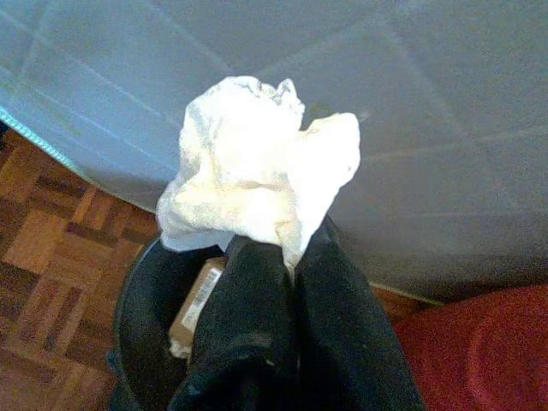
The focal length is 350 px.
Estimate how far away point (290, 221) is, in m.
0.079
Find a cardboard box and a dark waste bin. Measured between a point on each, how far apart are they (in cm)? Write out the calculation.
Cardboard box: at (183, 327), depth ≈ 50.0 cm
Dark waste bin: at (135, 330), depth ≈ 43.3 cm
Offset across the image ≈ 4.8 cm
Depth offset = 50.0 - 43.3 = 6.7 cm
Straight-line distance = sqrt(offset across the image^2 + depth offset^2) = sqrt(4.8^2 + 6.7^2) = 8.2 cm
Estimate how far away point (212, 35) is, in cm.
19.4
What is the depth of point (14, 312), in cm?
75.2
